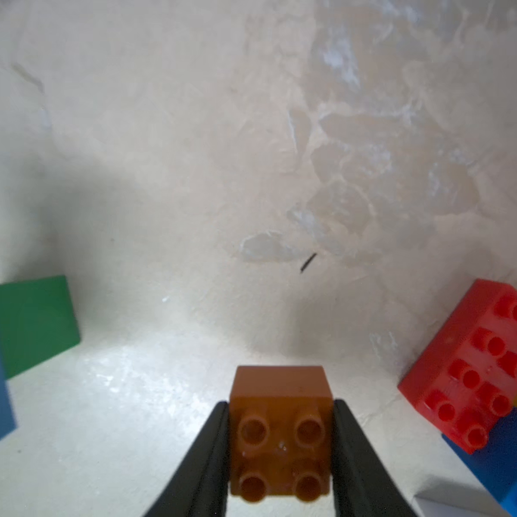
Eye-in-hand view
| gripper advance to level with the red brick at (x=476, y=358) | 3.2 centimetres. |
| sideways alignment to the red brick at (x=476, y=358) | Right 8.3 centimetres. |
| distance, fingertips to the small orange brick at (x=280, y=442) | 1.0 centimetres. |
